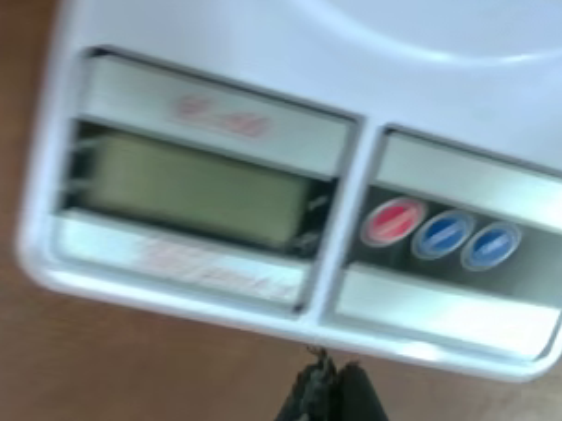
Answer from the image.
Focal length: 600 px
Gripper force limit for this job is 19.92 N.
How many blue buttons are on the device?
There are two blue buttons.
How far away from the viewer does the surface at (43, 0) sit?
Roughly 16.3cm.
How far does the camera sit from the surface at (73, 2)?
Roughly 14.3cm.
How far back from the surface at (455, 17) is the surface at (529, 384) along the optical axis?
Roughly 6.0cm.
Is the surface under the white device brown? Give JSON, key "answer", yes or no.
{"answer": "yes"}
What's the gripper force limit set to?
The gripper force limit is 19.92 N.
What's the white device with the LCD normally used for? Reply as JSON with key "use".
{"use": "weighing things"}
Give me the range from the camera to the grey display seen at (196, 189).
Roughly 15.5cm.
